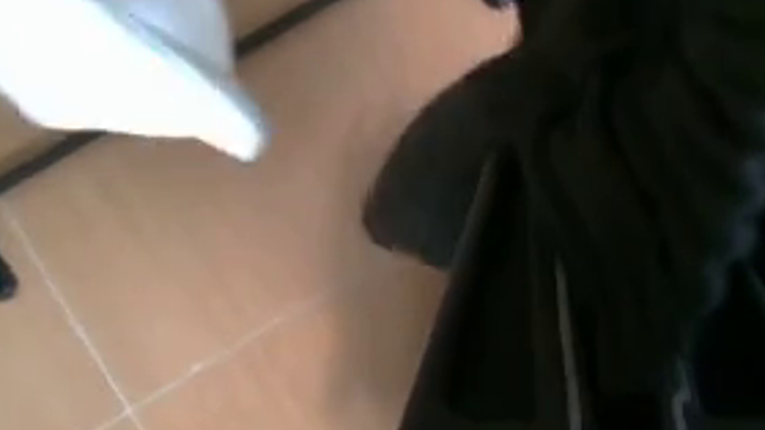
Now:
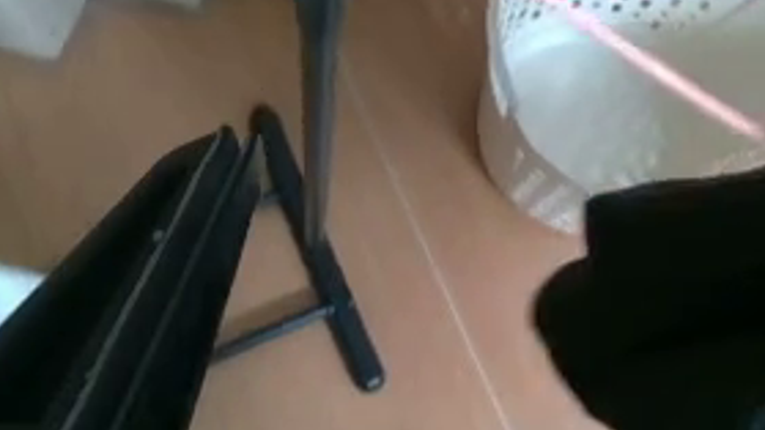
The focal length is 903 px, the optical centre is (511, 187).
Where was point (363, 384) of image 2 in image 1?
[493, 1]
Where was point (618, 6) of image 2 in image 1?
out of view
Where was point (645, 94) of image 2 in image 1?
out of view
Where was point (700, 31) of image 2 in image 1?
out of view
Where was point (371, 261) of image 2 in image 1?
out of view
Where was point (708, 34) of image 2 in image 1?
out of view
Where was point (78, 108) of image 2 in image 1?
out of view
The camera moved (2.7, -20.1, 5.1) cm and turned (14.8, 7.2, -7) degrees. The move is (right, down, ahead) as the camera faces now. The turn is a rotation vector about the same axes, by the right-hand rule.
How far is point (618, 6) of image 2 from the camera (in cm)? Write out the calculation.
In image 1: out of view, so can't triangulate
Estimated depth: about 129.3 cm
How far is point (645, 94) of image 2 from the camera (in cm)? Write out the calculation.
In image 1: out of view, so can't triangulate
Estimated depth: about 134.8 cm
